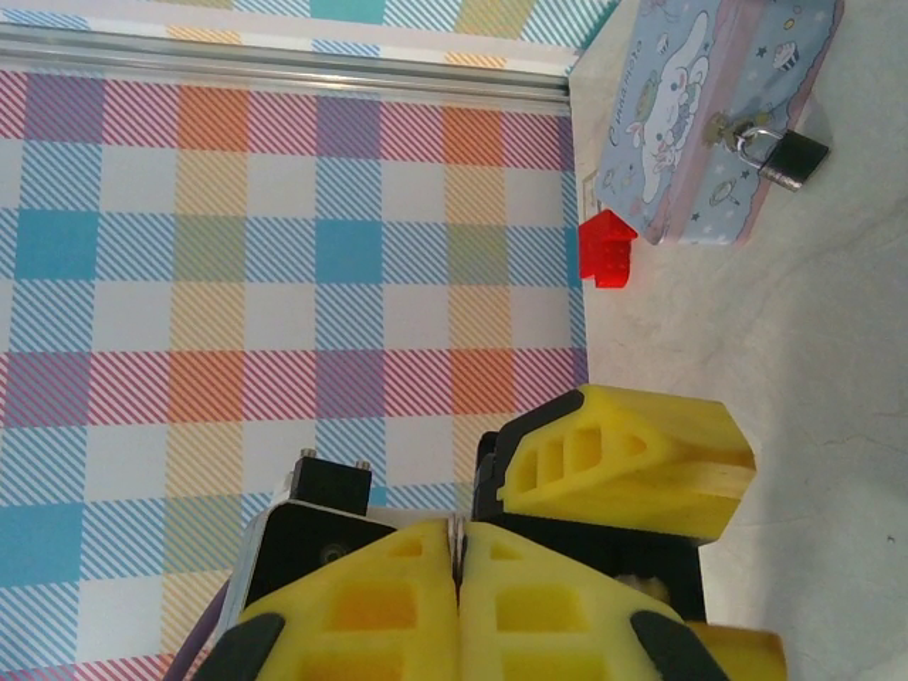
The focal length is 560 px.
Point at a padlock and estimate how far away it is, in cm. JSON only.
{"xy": [781, 151], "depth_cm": 36.1}
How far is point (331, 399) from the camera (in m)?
0.707
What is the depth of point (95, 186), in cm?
68.8
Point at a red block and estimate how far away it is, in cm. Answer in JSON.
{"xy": [609, 251], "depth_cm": 59.1}
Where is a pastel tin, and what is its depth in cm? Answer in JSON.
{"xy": [695, 107], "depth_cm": 37.3}
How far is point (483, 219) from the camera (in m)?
0.782
